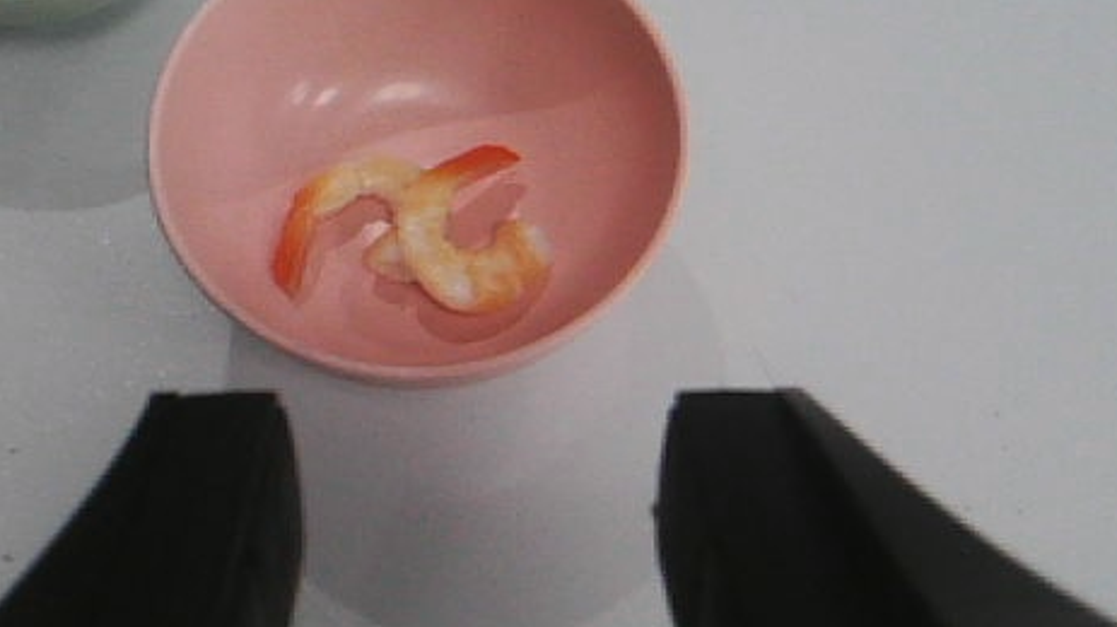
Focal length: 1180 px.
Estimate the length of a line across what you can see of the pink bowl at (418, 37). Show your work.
Real span ≈ 13.0 cm
Edges: (150, 148), (683, 148)
Span in the image = 683 - 150 = 533 px
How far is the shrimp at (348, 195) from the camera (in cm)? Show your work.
Real span ≈ 4.7 cm
Edges: (271, 265), (391, 157)
Span in the image = √((391 - 271)² + (265 - 157)²) = 161 px
Depth = focal length · real span / span in the image = 1180 · 4.7 / 161 = 34.4 cm
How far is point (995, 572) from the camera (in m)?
0.082
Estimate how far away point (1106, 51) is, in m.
0.374
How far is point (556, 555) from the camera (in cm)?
30.0
